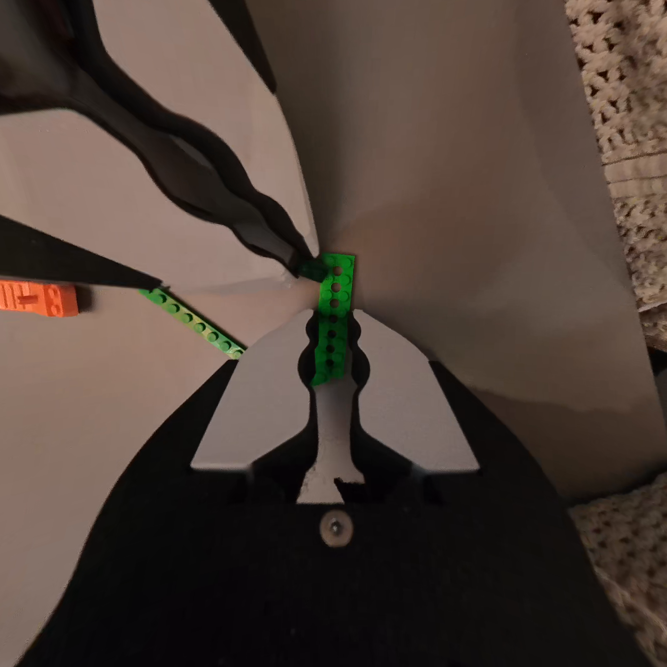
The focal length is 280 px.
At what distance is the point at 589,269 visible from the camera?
13.9 centimetres

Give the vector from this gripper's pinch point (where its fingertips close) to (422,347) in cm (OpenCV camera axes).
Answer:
(4.8, 1.6, 0.7)

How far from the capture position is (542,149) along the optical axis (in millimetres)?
128

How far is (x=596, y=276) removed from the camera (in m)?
0.140

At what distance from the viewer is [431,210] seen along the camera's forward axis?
135 mm

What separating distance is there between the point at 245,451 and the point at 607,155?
189mm

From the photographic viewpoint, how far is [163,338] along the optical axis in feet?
0.503

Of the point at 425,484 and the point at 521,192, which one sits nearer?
the point at 425,484

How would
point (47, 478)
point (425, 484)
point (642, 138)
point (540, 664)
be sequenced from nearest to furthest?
point (540, 664) < point (425, 484) < point (642, 138) < point (47, 478)

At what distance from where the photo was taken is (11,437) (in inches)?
6.67

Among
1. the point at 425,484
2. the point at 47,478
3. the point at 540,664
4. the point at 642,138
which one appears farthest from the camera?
the point at 47,478

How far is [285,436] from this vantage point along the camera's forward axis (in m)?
0.069

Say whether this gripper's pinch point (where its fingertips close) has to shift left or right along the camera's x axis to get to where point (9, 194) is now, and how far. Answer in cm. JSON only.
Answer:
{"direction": "left", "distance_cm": 6.5}

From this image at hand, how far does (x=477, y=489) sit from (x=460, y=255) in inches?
4.44

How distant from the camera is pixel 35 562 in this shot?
0.628 ft

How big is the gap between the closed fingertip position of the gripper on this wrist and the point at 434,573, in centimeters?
11.1

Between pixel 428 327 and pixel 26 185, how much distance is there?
0.485ft

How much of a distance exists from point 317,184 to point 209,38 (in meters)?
0.071

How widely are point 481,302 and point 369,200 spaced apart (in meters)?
0.077

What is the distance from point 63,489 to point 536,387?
29.3 centimetres

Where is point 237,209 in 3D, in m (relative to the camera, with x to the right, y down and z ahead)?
(-0.047, -0.061, 0.137)

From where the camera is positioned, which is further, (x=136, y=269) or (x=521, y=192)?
(x=521, y=192)

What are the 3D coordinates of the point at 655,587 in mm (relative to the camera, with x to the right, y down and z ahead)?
(132, 104, 115)

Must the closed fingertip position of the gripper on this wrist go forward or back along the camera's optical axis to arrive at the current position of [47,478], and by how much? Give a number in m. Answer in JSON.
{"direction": "forward", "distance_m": 0.032}

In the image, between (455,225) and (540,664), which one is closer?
(540,664)

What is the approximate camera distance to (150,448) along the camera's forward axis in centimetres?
6.7

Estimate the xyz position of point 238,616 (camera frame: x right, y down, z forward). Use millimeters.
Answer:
(-14, 41, 40)
